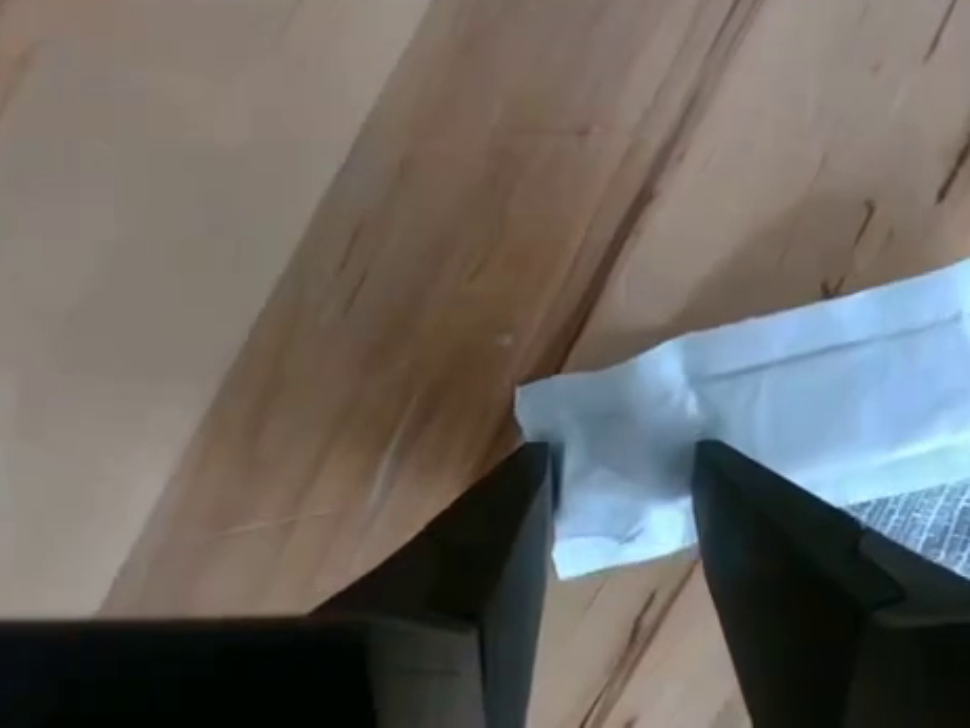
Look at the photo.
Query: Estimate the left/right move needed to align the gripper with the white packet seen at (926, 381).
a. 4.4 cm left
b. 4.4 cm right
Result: b
